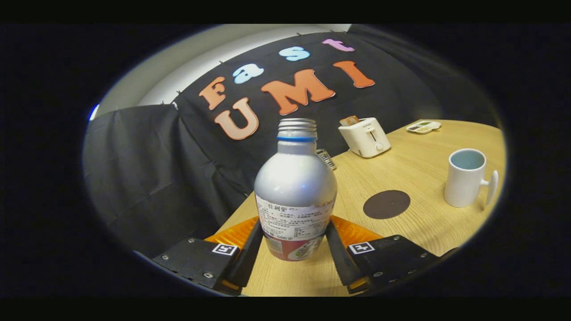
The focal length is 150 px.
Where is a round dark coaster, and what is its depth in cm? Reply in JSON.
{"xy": [386, 204], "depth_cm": 25.1}
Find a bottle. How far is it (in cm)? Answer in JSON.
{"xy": [295, 195], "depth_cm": 9.2}
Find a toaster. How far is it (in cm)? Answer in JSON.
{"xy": [366, 136], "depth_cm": 46.5}
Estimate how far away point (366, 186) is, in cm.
35.8
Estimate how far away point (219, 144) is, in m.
1.081
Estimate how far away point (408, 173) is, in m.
0.290
